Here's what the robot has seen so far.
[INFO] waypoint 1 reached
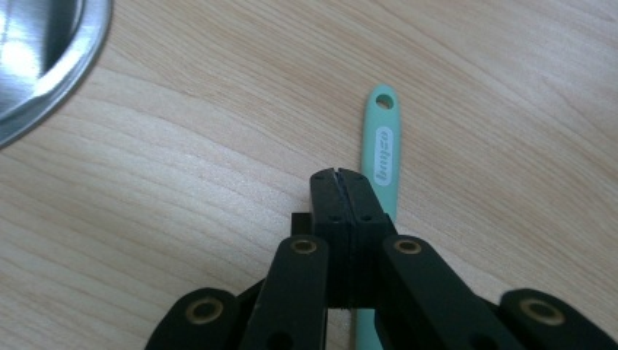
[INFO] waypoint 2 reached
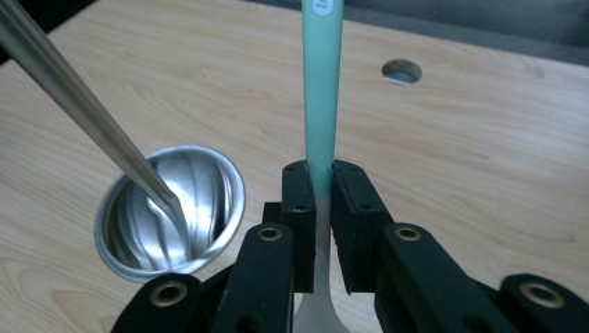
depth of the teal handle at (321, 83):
8.5 cm
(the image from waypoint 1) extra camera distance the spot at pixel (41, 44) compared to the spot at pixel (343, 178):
2.5 cm
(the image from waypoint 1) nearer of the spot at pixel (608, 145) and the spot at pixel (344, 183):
the spot at pixel (344, 183)
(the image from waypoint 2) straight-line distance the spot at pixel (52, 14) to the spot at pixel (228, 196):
165.7 cm
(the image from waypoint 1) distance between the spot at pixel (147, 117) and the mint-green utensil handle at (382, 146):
9.4 cm
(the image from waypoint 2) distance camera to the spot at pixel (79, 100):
17.6 cm
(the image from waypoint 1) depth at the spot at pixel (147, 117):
12.4 cm
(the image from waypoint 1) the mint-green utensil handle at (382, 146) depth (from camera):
12.8 cm
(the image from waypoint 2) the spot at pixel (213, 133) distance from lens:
34.8 cm
